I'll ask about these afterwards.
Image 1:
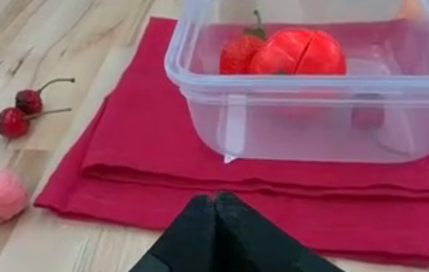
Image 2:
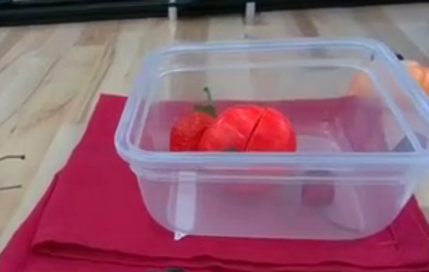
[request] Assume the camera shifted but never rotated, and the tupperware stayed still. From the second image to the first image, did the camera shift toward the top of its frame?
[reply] no
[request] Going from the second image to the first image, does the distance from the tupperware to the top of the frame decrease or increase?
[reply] decrease
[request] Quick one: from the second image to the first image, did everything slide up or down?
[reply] up
